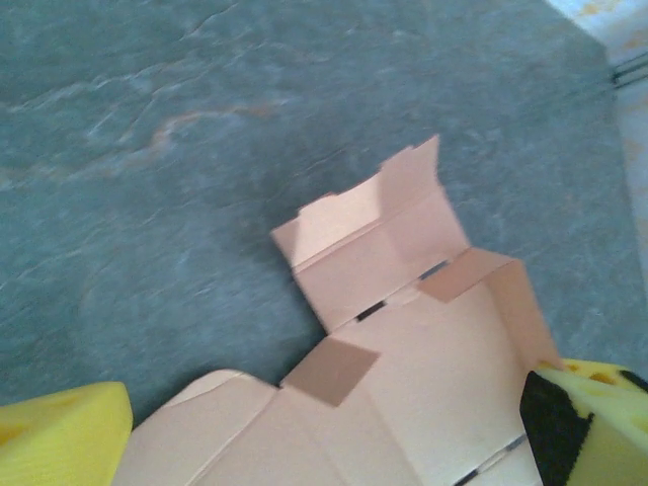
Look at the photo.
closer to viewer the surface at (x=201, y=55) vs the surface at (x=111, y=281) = surface at (x=111, y=281)
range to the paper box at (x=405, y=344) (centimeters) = 24.4
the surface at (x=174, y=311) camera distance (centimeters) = 19.4
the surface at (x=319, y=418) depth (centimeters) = 22.4
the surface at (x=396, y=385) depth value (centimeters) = 24.5
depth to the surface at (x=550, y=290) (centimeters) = 40.4
